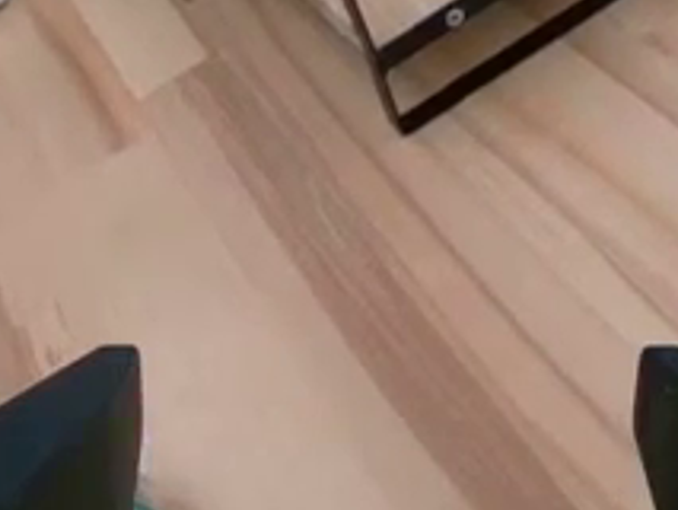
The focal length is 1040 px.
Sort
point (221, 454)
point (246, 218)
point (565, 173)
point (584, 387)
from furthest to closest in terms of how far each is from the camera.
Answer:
point (246, 218), point (565, 173), point (221, 454), point (584, 387)

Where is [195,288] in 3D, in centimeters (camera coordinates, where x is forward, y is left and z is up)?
(40.8, 5.7, -1.3)

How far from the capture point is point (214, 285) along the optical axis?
40.6cm

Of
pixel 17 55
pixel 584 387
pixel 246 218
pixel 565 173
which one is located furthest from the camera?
pixel 17 55

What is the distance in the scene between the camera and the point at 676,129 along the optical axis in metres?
0.38

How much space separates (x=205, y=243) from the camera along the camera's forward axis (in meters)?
0.42

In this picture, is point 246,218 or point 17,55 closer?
point 246,218

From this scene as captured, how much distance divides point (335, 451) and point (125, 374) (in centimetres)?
25.1

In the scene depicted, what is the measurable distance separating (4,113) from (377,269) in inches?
9.68

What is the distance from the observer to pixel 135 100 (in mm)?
495

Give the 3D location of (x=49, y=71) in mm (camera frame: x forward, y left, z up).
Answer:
(535, 153, 96)

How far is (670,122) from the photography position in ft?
1.26

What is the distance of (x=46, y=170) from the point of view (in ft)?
1.59

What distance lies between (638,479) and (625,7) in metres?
0.21

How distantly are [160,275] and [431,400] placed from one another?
0.13 meters

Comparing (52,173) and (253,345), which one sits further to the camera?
(52,173)

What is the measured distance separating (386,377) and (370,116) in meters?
0.13

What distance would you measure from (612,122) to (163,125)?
0.20 m

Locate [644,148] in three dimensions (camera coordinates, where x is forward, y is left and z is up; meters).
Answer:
(0.381, -0.112, 0.039)

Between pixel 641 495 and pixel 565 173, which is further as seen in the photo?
pixel 565 173

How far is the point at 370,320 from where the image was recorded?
373 millimetres

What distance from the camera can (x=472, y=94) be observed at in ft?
1.40

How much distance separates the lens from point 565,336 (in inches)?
13.53
